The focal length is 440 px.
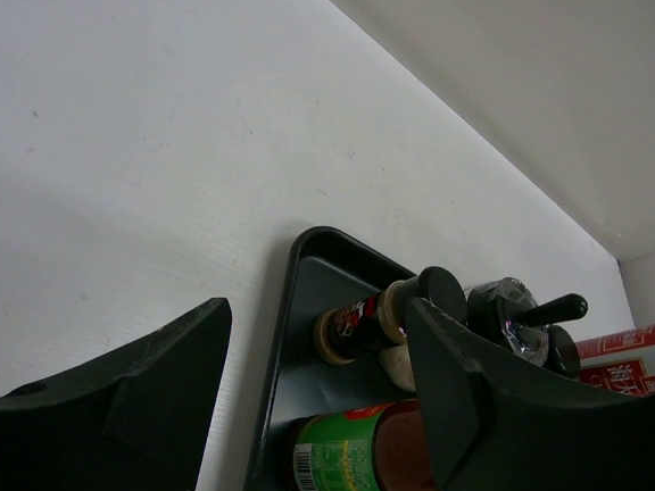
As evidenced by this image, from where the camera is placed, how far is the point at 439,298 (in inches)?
9.75

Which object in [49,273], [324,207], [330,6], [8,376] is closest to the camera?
[8,376]

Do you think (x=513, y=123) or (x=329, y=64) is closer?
(x=329, y=64)

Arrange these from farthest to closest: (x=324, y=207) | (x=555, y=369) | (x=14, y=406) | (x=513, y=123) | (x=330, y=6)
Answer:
(x=513, y=123)
(x=330, y=6)
(x=324, y=207)
(x=555, y=369)
(x=14, y=406)

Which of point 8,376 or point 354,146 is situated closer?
point 8,376

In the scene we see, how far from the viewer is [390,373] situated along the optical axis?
0.340 metres

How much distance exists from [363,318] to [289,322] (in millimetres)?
57

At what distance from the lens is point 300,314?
0.315 m

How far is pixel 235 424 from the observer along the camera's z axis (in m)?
0.255

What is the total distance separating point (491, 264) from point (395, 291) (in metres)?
0.303

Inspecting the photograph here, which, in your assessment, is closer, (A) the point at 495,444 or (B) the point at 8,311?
(A) the point at 495,444

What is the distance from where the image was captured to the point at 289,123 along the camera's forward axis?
38.9cm

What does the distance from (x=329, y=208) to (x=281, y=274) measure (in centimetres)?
8.6

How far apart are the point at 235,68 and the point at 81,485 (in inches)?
14.13

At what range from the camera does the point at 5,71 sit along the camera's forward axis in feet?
0.822

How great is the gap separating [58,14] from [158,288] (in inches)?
7.49

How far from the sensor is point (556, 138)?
678 millimetres

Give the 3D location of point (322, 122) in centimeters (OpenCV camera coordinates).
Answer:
(-0.5, -11.5, 41.8)

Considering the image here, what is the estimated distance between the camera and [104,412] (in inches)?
2.82

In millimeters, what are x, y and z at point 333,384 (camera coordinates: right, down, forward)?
(4, 98, 310)

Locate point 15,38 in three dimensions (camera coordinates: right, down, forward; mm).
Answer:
(-183, -121, 262)

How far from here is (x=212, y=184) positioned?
0.311m

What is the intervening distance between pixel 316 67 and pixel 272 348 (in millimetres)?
300
